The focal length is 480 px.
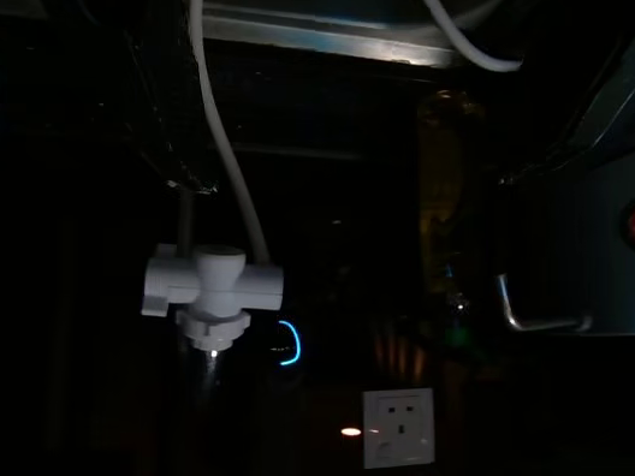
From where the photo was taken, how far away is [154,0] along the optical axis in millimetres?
69

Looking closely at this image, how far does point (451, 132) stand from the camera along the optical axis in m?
0.537

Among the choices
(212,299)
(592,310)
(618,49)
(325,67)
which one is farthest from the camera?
(325,67)

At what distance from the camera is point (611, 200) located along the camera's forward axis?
39.1 cm

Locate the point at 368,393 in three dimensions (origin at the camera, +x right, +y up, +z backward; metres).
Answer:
(0.058, -0.179, -0.545)

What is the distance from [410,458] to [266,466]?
0.167 meters

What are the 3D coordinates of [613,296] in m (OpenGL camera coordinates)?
(0.240, -0.047, -0.382)

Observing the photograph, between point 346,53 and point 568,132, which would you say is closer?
point 568,132

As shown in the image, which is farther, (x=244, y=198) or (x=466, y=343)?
(x=466, y=343)

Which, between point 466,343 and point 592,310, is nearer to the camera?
point 592,310

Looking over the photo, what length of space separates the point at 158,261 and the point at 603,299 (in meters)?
0.345

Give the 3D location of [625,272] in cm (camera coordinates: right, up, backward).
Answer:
(24.9, -2.8, -38.2)

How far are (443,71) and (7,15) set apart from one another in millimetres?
408

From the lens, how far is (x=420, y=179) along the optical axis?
52.1 centimetres

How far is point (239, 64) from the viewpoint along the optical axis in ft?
1.568

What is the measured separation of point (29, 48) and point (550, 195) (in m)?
0.497

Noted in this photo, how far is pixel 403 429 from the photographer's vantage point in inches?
21.56

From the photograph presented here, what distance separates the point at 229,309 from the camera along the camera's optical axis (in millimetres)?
300

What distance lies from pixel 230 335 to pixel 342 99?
0.327 metres

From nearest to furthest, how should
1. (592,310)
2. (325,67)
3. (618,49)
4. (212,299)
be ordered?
(618,49), (212,299), (592,310), (325,67)

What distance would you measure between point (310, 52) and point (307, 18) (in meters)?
0.030

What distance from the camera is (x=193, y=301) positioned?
0.974ft

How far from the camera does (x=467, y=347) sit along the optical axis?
506 mm
